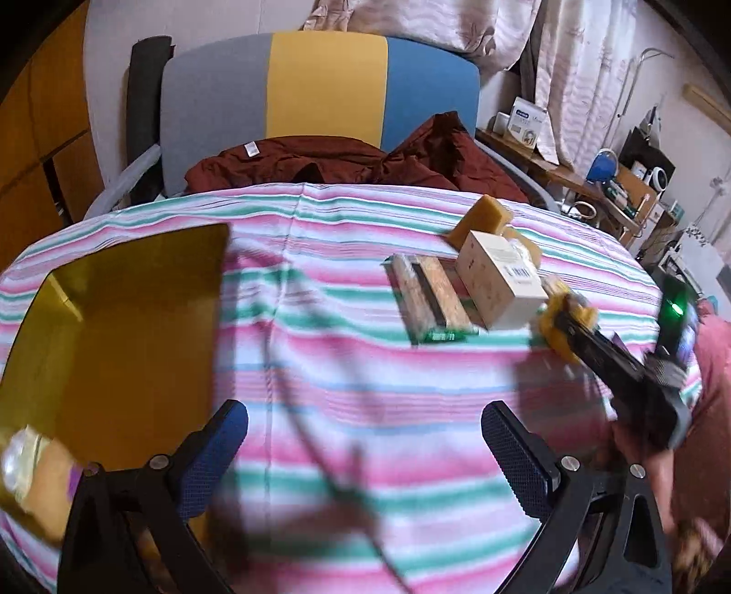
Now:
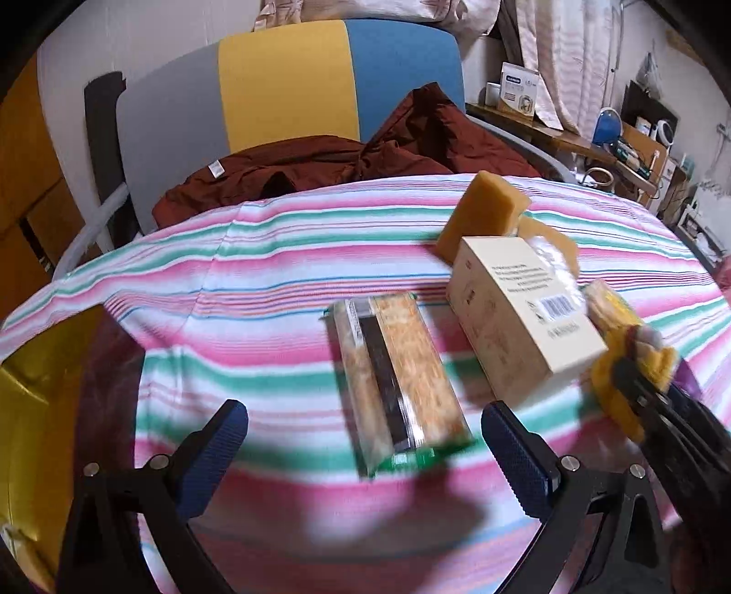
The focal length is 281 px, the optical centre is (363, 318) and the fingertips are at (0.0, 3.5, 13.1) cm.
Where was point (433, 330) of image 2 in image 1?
[448, 280]
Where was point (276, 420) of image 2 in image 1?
[357, 312]
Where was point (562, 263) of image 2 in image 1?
[528, 256]
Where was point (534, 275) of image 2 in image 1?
[509, 255]
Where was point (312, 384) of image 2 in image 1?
[379, 297]
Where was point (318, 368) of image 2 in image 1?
[383, 289]
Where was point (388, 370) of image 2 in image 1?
[429, 289]
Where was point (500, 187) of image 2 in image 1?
[495, 205]
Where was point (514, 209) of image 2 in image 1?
[501, 219]
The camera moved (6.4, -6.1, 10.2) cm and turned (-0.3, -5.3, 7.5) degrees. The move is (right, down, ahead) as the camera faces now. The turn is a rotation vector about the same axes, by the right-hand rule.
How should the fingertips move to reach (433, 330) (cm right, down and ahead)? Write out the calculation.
Same point in image 1: (448, 280)
Lens distortion: small
With the camera's turn undone = (448, 280) rotated by (0.3, 5.3, -7.5) degrees = (471, 264)
Parallax in y = 264 - 330 = -66 px
Pixels from centre = 264 - 318 = -54 px
Depth = (focal length * move down - pixels from centre * move ahead) / parallax = (281 * (-6.1) - (-54) * 10.2) / (-66) = (-1714.1 - (-550.8)) / (-66) = -1163.3 / (-66) = 17.6 cm
Right of the camera = (x - centre x) * depth / focal length = (433 - 363) * 17.6 / 281 = 4.4 cm
Down from the camera = (y - centre y) * depth / focal length = (330 - 318) * 17.6 / 281 = 0.8 cm
Offset = (right, down, depth) - fingertips = (4.4, 0.8, 17.6) - (0.0, 3.5, 13.1) = (4.4, -2.7, 4.5) cm
Between the fingers? no
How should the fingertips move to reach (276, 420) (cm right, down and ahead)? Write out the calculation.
Same point in image 1: (357, 312)
Lens distortion: too large to triangulate
Depth: about 13.9 cm
Right of the camera: about -4.7 cm
Down from the camera: about 5.5 cm
Offset = (right, down, depth) - fingertips = (-4.7, 5.5, 13.9) - (0.0, 3.5, 13.1) = (-4.7, 2.0, 0.8) cm
Between the fingers? no
